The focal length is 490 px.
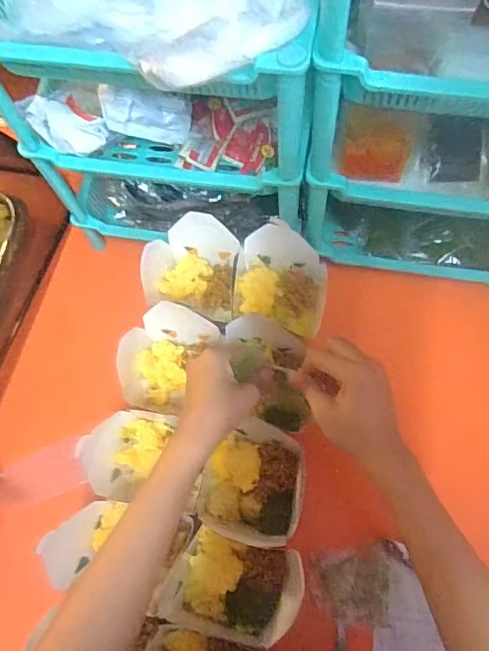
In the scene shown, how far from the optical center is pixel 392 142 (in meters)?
0.54

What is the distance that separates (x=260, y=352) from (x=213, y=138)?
0.873ft

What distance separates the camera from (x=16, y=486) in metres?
0.63

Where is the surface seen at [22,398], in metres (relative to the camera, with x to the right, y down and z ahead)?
(-0.297, 0.102, 0.663)

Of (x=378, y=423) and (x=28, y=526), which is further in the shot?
(x=28, y=526)

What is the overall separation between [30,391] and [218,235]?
331mm

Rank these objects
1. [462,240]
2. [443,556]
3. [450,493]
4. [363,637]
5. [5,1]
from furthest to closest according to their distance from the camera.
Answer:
[462,240], [450,493], [363,637], [5,1], [443,556]

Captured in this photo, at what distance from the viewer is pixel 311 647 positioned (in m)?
0.51

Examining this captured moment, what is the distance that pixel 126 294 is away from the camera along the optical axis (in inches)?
30.40

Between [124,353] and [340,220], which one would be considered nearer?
[124,353]

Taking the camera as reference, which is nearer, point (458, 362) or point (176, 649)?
point (176, 649)

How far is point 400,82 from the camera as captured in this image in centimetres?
41.0

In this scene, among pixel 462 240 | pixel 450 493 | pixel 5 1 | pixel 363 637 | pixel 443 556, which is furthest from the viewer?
pixel 462 240

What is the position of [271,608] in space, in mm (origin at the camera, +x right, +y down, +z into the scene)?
(29, 307, 504)

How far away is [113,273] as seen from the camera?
0.76 meters

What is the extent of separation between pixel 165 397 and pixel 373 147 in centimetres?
36.8

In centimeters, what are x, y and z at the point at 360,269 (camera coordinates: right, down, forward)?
(15.8, -7.2, 67.2)

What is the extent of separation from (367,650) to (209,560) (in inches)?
8.04

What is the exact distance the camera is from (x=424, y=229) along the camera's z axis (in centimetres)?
66.2

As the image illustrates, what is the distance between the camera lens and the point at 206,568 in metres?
0.51

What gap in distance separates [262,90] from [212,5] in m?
0.07

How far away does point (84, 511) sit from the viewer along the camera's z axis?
517 millimetres

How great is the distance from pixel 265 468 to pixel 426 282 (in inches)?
12.75
